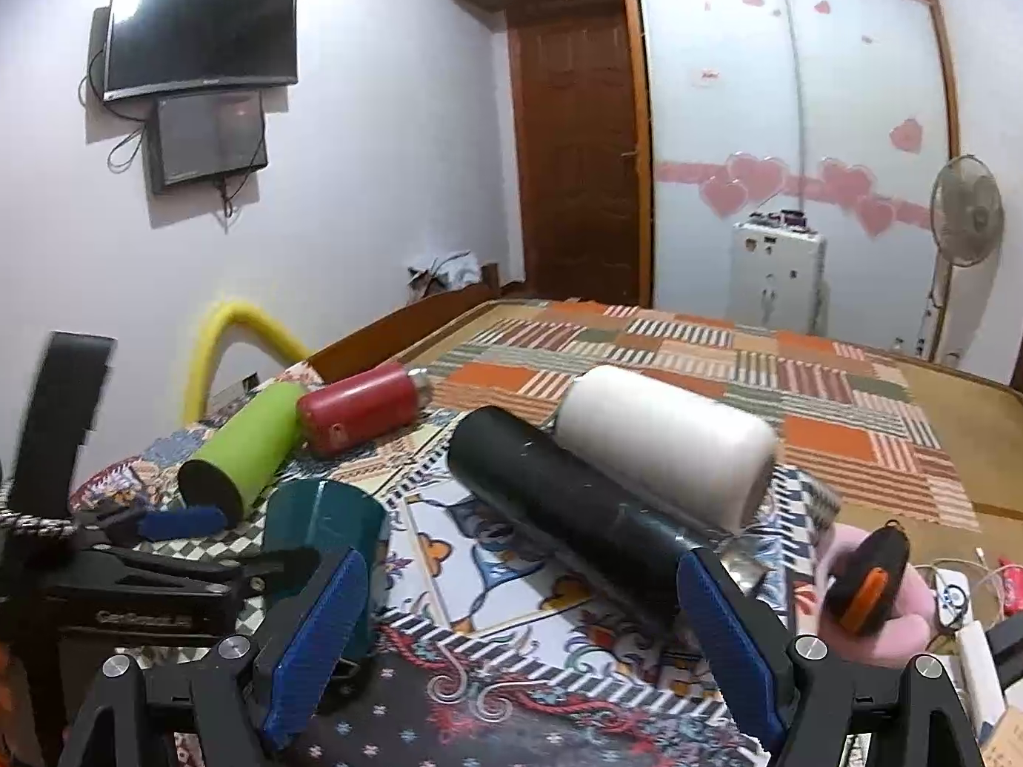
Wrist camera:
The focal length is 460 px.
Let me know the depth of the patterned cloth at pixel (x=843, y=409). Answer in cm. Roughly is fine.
about 78 cm
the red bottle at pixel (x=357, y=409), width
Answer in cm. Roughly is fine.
about 6 cm
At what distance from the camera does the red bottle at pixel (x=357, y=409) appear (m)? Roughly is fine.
about 0.39 m
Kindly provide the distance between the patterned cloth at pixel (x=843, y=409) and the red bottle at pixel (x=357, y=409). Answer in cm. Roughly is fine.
about 91 cm
